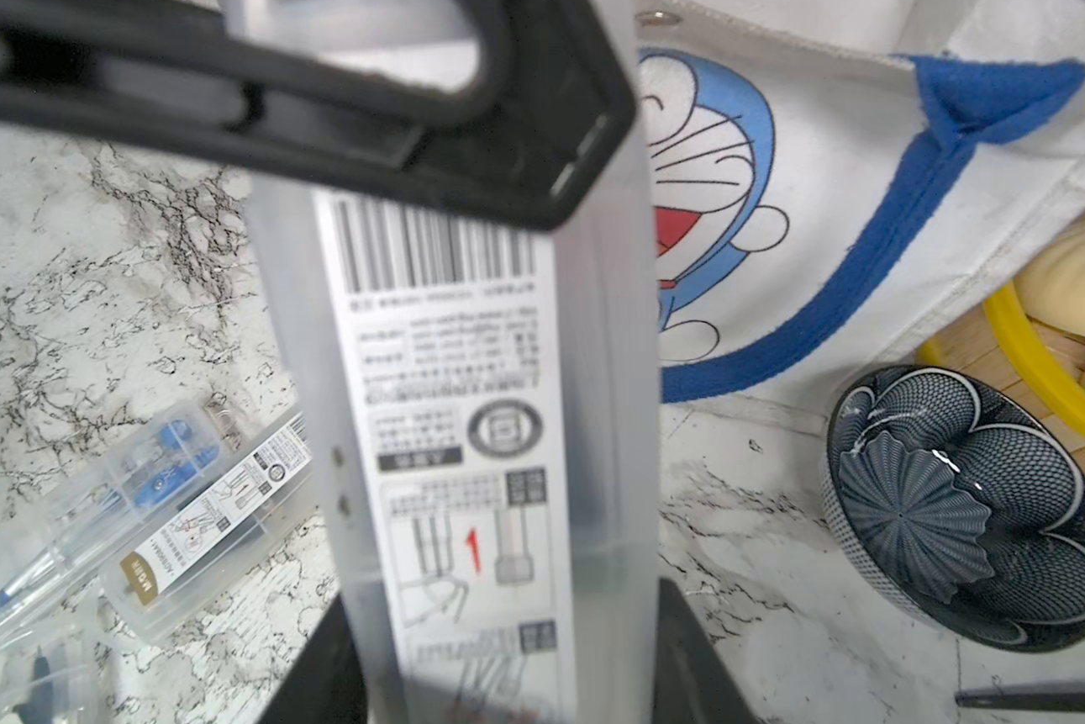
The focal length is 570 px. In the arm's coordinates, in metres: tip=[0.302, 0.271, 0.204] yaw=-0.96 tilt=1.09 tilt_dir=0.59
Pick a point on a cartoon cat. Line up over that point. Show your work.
Cartoon cat: at (711, 179)
Where the gripper would land: (504, 625)
Error right in the picture ~ 0.076 m
Error up in the picture ~ 0.140 m
Picture right, in the arm's axes = (cos(yaw), sin(yaw)) = (cos(-0.96), sin(-0.96)) = (0.574, -0.819)
Picture up, in the arm's axes = (-sin(yaw), cos(yaw)) = (0.819, 0.574)
Move = error right * picture right + error up * picture up = 0.076 * (0.574, -0.819) + 0.140 * (0.819, 0.574) = (0.158, 0.018) m
Goal = tip + move = (0.302, 0.271) + (0.158, 0.018) = (0.460, 0.289) m
Length of the move = sqrt(0.158**2 + 0.018**2) = 0.159 m
Lined up before moving (within 0.02 m)? 0.159 >= 0.02, so no
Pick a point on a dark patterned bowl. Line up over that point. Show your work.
Dark patterned bowl: at (971, 504)
Where the gripper would land: (504, 625)
Error right in the picture ~ 0.239 m
Error up in the picture ~ 0.074 m
Picture right, in the arm's axes = (cos(yaw), sin(yaw)) = (cos(-0.96), sin(-0.96)) = (0.574, -0.819)
Picture up, in the arm's axes = (-sin(yaw), cos(yaw)) = (0.819, 0.574)
Move = error right * picture right + error up * picture up = 0.239 * (0.574, -0.819) + 0.074 * (0.819, 0.574) = (0.198, -0.153) m
Goal = tip + move = (0.302, 0.271) + (0.198, -0.153) = (0.500, 0.118) m
Length of the move = sqrt(0.198**2 + (-0.153)**2) = 0.250 m
Lined up before moving (within 0.02 m)? 0.250 >= 0.02, so no
